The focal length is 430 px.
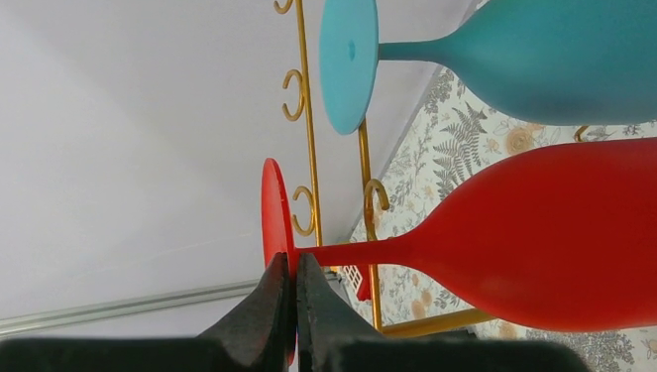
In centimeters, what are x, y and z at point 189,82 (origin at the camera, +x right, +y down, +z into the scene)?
(-18.3, -13.6, 56.0)

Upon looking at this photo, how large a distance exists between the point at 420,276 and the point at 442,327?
497 mm

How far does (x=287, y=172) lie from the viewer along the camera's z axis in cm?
76.9

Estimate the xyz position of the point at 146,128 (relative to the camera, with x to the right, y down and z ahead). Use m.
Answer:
(-0.258, -0.081, 0.593)

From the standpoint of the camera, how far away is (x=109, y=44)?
0.49m

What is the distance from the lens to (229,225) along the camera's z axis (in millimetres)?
841

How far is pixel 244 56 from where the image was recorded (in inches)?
21.98

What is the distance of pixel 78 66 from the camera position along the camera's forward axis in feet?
1.62

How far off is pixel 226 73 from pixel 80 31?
17.6 cm

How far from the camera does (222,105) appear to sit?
0.61 meters

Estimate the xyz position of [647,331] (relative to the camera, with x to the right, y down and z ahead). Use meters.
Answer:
(0.304, 0.140, 0.421)

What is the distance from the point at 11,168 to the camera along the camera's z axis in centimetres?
57.0

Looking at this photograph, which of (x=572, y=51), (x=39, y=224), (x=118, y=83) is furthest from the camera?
(x=39, y=224)

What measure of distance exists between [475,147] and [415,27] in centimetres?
18.5

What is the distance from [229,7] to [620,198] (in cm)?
46.2

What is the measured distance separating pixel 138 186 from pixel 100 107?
0.547ft

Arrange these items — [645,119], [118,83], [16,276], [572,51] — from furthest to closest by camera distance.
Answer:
1. [16,276]
2. [118,83]
3. [645,119]
4. [572,51]

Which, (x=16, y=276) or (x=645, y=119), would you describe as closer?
(x=645, y=119)

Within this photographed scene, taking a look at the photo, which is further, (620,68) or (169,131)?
(169,131)

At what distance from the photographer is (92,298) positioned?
88.9 centimetres

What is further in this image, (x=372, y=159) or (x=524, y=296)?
(x=372, y=159)

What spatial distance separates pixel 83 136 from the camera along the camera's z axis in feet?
1.87

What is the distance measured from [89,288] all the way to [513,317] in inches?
36.08
